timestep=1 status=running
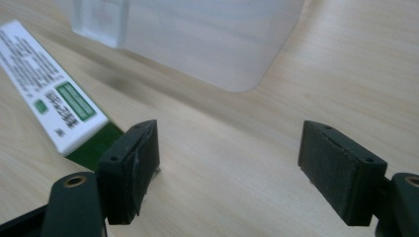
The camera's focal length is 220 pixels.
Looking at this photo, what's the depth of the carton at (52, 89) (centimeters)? 12.5
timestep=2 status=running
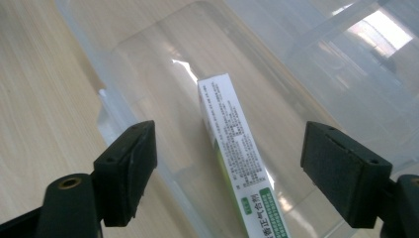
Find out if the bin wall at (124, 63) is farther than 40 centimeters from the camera no
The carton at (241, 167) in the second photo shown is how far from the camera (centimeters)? 15.7
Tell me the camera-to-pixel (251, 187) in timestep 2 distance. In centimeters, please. 15.2
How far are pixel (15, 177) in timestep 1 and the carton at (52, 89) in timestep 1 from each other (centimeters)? 13.9
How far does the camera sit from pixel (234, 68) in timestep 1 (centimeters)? 23.9
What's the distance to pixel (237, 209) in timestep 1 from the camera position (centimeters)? 16.8
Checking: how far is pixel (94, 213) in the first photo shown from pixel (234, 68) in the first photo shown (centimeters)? 21.0
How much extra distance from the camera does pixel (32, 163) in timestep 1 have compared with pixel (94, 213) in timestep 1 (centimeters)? 15.5
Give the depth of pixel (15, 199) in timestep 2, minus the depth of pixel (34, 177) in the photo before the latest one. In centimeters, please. 4.3
